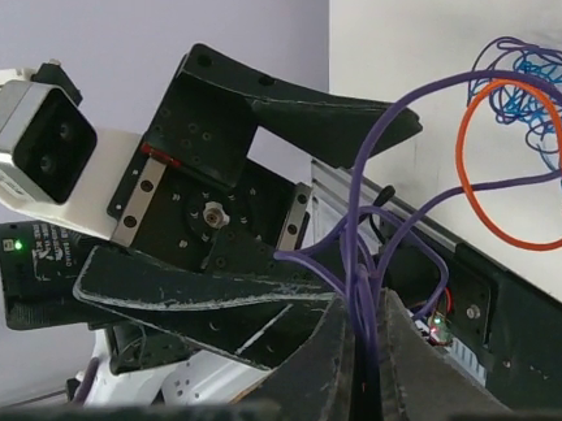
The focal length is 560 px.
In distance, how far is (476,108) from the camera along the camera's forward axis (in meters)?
0.47

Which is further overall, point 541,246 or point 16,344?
point 16,344

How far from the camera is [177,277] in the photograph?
0.800ft

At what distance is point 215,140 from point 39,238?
108mm

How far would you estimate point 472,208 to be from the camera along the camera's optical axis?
0.49 m

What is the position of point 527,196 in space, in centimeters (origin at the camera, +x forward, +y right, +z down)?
(42.5, 19.7, -1.2)

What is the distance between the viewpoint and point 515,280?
0.46 metres

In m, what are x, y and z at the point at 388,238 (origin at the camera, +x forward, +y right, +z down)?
(0.637, 0.124, 0.031)

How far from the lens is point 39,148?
256mm

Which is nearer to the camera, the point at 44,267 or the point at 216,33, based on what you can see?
the point at 44,267

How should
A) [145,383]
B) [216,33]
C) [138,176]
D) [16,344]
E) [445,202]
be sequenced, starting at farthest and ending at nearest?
[16,344], [216,33], [445,202], [145,383], [138,176]

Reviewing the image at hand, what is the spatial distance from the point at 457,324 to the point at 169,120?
0.38 meters

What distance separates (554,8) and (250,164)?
244mm

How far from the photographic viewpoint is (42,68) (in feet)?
0.90

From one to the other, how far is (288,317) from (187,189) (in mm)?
91

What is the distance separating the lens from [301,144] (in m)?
0.30

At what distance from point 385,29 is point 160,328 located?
435 millimetres

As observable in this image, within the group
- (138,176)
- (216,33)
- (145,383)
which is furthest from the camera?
(216,33)

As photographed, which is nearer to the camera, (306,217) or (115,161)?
(115,161)

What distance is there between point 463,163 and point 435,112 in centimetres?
6.2

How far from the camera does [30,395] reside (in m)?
0.83

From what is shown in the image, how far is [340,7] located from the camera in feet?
2.19

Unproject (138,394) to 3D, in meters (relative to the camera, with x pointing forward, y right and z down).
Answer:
(0.455, -0.110, 0.144)
